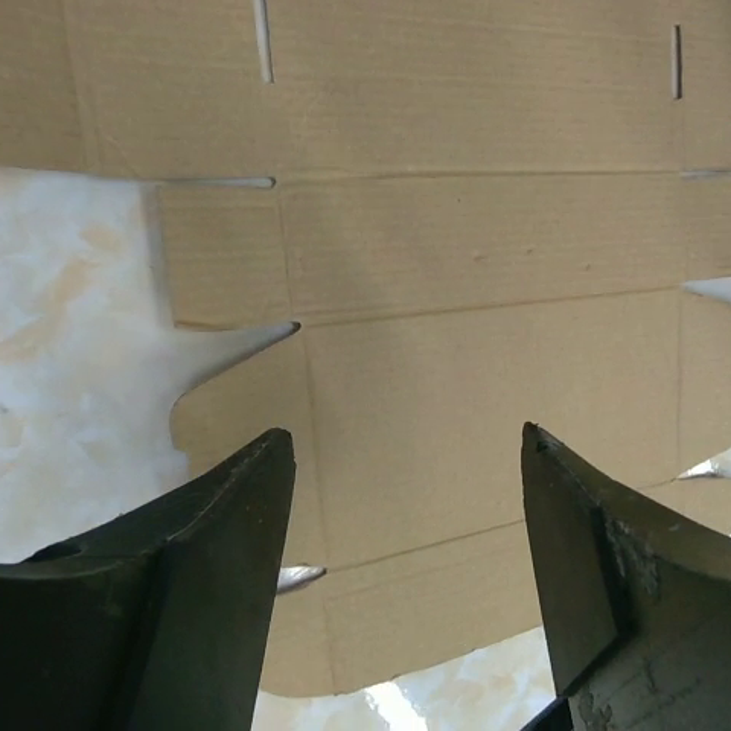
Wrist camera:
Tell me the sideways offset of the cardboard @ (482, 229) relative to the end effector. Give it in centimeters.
right 2.9cm

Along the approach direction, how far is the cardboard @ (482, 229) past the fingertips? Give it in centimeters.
about 10.5cm

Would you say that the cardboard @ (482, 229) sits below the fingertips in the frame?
no

